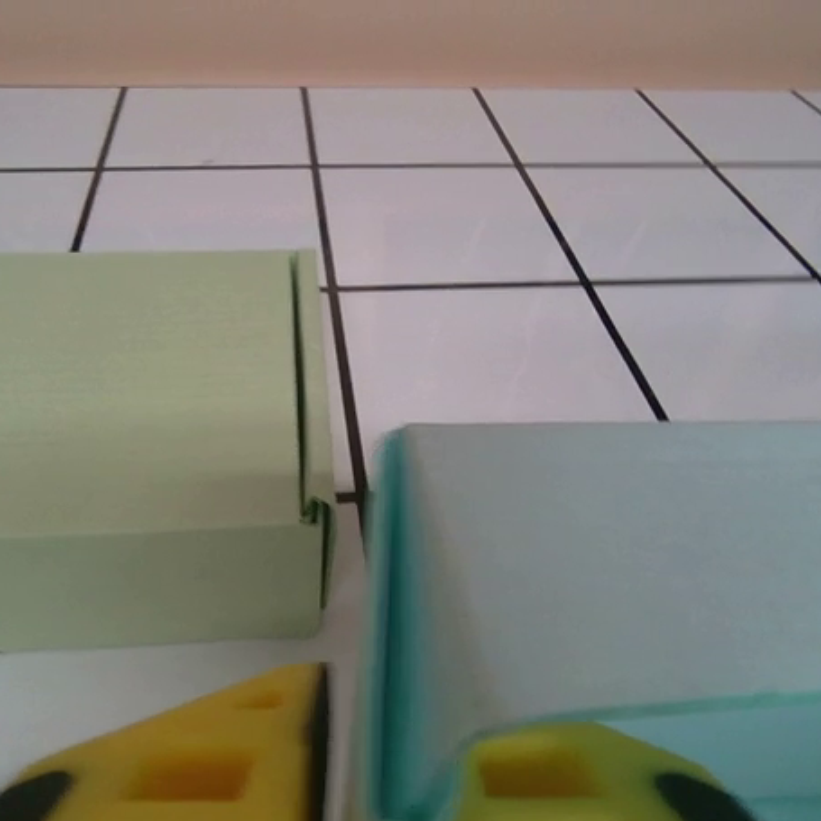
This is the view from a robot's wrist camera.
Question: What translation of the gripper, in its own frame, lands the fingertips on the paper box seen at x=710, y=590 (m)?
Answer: Right by 0.047 meters, up by 0.011 meters, forward by 0.008 meters.

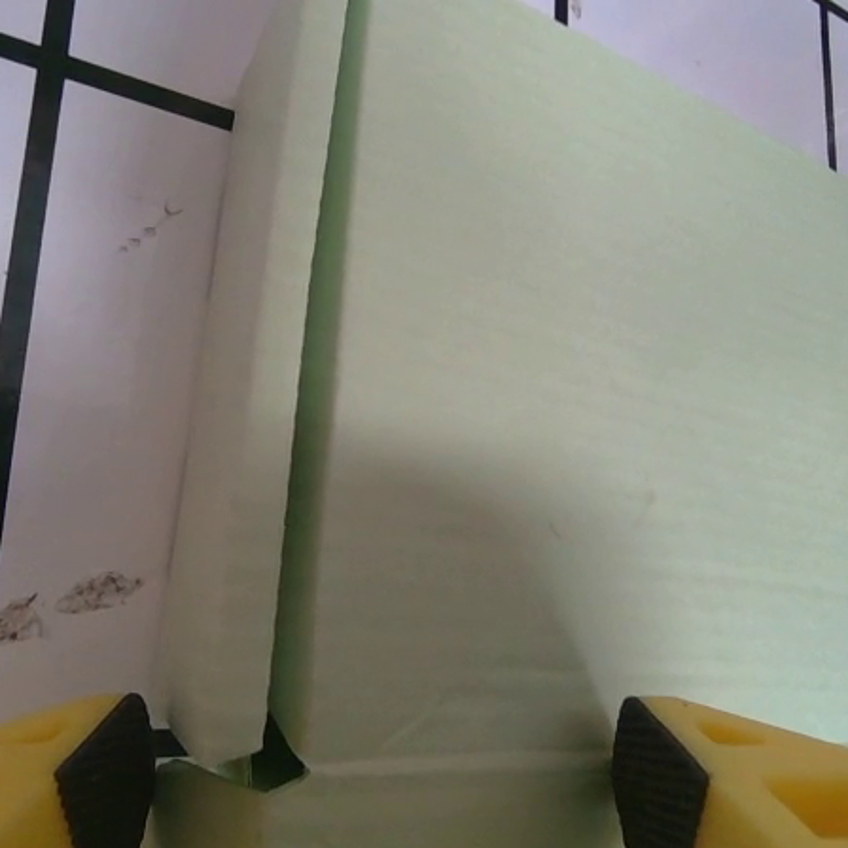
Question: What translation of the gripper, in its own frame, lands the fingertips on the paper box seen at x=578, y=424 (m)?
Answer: Right by 0.026 meters, up by 0.032 meters, forward by 0.023 meters.

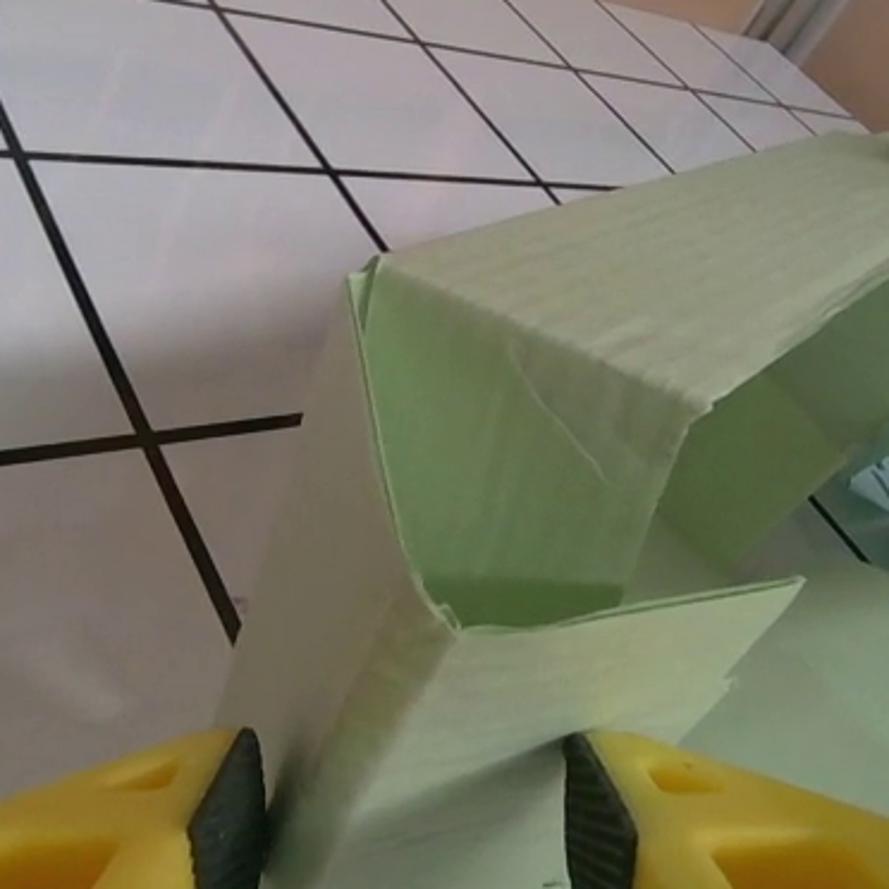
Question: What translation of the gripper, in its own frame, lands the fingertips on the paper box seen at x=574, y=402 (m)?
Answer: Right by 0.014 meters, up by 0.038 meters, forward by 0.006 meters.

